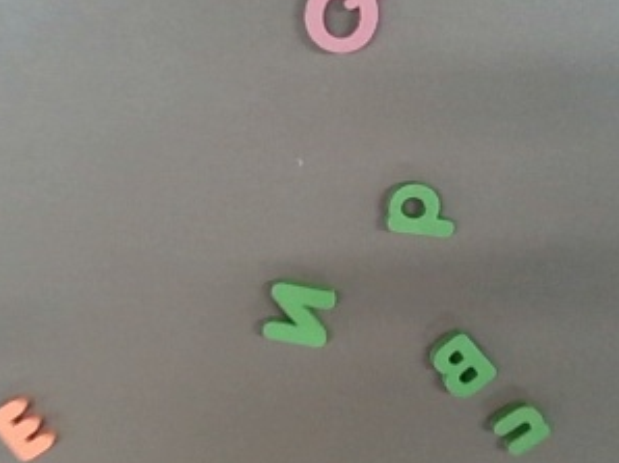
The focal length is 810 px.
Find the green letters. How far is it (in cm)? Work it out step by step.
Position in the image: (302, 312)
Edge pixels: (293, 343), (304, 286)
Apparent size = √((304 − 293)² + (343 − 286)²) = 58 px
Real size ≈ 3.0 cm
Depth = focal length × real size / apparent size = 810 × 3.0 / 58 = 41.9 cm
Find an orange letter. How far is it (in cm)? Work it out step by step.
Position in the image: (21, 430)
Edge pixels: (2, 406), (42, 453)
Apparent size = √((42 − 2)² + (453 − 406)²) = 62 px
Real size ≈ 3.2 cm
Depth = focal length × real size / apparent size = 810 × 3.2 / 62 = 41.8 cm
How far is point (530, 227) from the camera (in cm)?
40.0
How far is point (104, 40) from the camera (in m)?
0.372
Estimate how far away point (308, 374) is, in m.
0.418
